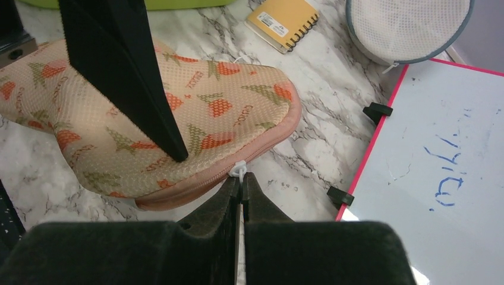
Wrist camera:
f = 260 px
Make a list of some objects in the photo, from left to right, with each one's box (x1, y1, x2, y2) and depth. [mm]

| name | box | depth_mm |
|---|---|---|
| yellow spiral notebook | [245, 0, 319, 53] | 396 |
| whiteboard with pink edge | [338, 60, 504, 285] | 317 |
| round white mesh container | [346, 0, 474, 64] | 372 |

